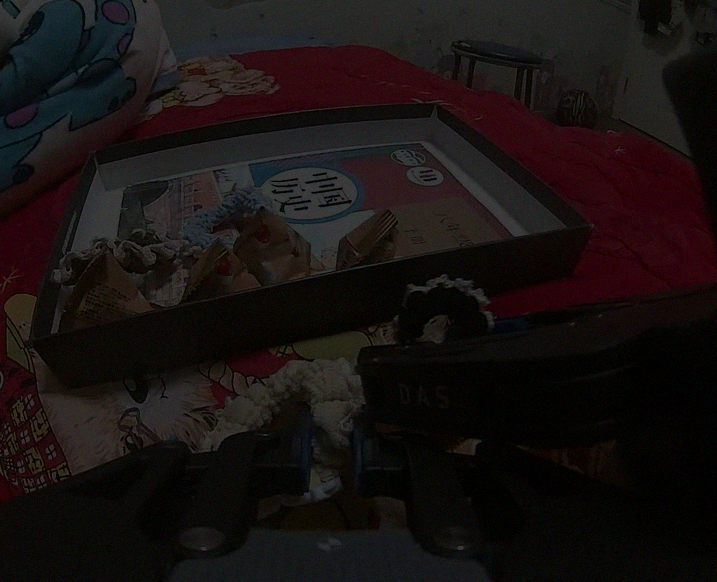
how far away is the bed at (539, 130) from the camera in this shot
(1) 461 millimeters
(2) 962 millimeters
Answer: 1
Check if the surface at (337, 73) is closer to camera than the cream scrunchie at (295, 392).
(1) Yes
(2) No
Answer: 2
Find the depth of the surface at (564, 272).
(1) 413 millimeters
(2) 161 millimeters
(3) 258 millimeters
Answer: 3
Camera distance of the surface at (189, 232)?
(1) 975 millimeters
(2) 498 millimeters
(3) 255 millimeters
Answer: 3
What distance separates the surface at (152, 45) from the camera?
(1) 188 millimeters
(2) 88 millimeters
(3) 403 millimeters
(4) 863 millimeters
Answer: 3
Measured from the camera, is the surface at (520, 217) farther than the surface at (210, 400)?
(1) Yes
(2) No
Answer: 1
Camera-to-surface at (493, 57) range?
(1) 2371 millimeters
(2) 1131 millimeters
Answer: 2
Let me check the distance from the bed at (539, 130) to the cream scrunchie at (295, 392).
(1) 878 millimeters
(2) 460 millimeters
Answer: 2
